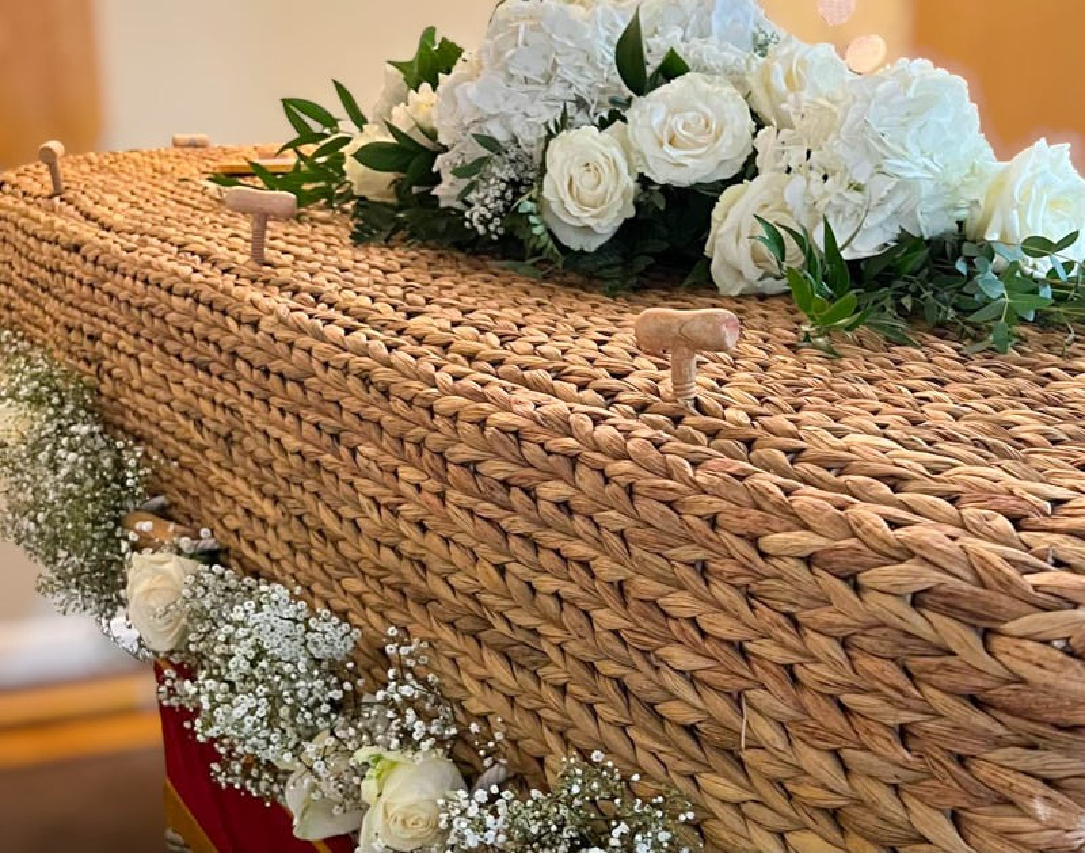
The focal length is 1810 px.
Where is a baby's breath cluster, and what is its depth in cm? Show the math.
Position in the image: (261, 677)
Edges: (228, 568), (280, 796)
Span in pixels = √((280 - 228)² + (796 - 568)²) = 234 px
Physical span ≈ 16.1 cm
Distance = focal length · physical span / span in pixels = 1810 · 16.1 / 234 = 124.5 cm
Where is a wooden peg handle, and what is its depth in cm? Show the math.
Position in the image: (685, 341)
Edges: (646, 351), (738, 324)
Span in pixels = √((738 - 646)² + (351 - 324)²) = 96 px
Physical span ≈ 5.4 cm
Distance = focal length · physical span / span in pixels = 1810 · 5.4 / 96 = 101.8 cm
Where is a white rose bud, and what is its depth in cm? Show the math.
Position in the image: (587, 186)
Edges: (581, 248), (594, 128)
Span in pixels = √((594 - 581)² + (248 - 128)²) = 121 px
Physical span ≈ 8.8 cm
Distance = focal length · physical span / span in pixels = 1810 · 8.8 / 121 = 131.6 cm
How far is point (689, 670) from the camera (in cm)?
99.1
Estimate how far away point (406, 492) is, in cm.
115.0
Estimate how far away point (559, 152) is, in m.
1.319
